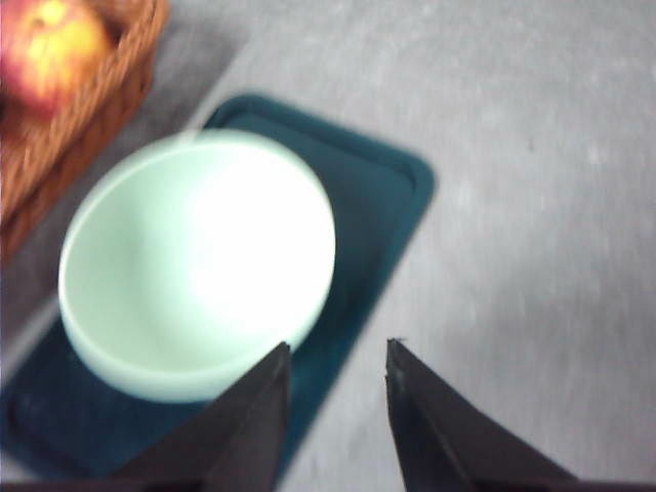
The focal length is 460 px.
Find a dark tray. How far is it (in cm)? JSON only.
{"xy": [69, 425], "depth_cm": 24.6}
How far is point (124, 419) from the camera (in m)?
0.246
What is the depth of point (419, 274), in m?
0.271
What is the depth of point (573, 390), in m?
0.241
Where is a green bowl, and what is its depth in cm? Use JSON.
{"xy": [197, 263], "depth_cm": 26.8}
